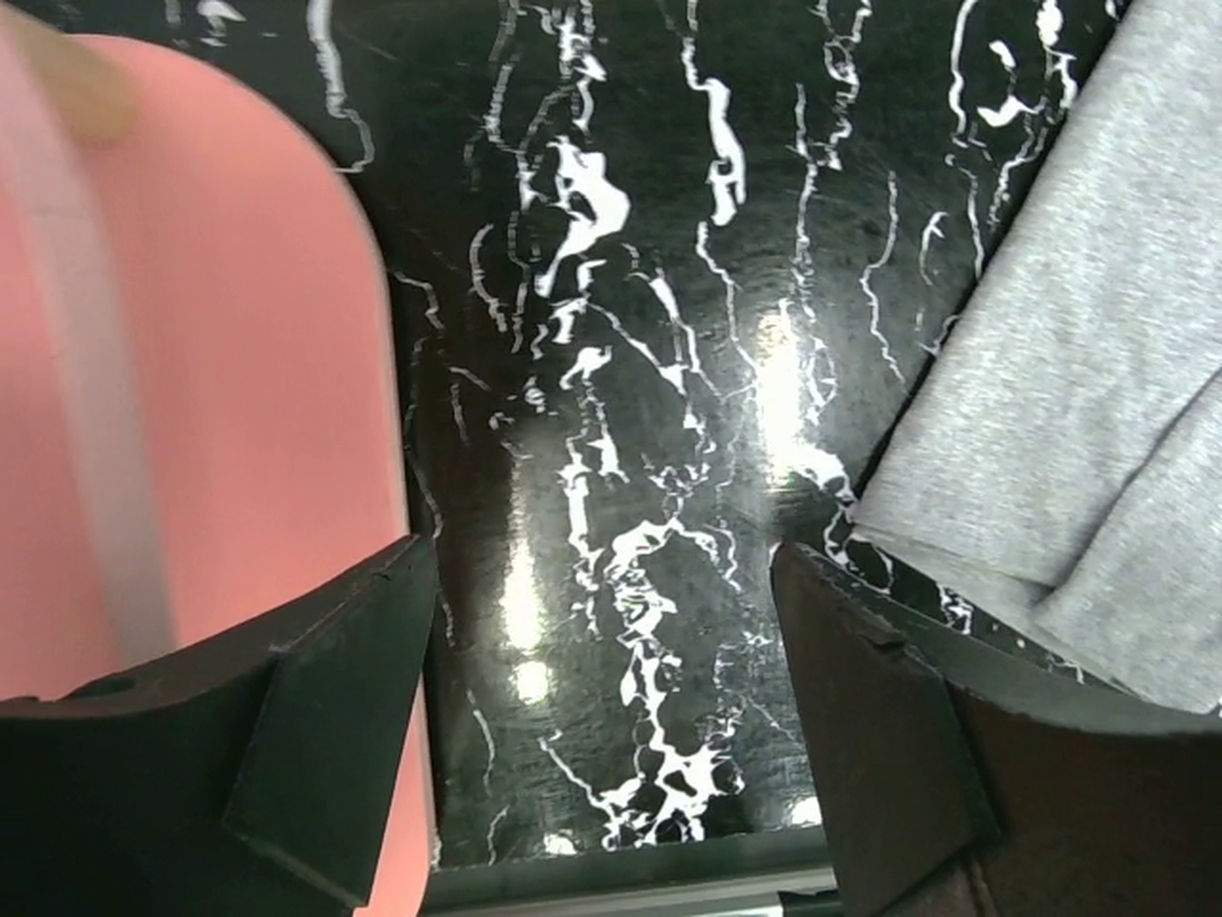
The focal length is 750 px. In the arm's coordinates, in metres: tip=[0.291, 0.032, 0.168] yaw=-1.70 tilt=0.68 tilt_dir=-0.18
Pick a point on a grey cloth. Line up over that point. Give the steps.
Grey cloth: at (1045, 482)
Spot straight below the gripper: (594, 442)
Error right in the picture ≈ 0.190 m
Error up in the picture ≈ -0.016 m
Picture right, in the arm's axes = (cos(yaw), sin(yaw)) = (cos(-1.70), sin(-1.70)) = (-0.129, -0.992)
Picture up, in the arm's axes = (-sin(yaw), cos(yaw)) = (0.992, -0.129)
Move = error right × picture right + error up × picture up = 0.190 × (-0.129, -0.992) + (-0.016) × (0.992, -0.129) = (-0.040, -0.186) m
Target = tip + move = (0.291, 0.032) + (-0.040, -0.186) = (0.251, -0.154) m
Length of the move = √((-0.040)² + (-0.186)²) = 0.190 m
Lined up before the move (within 0.02 m)? 0.190 ≥ 0.02, so no
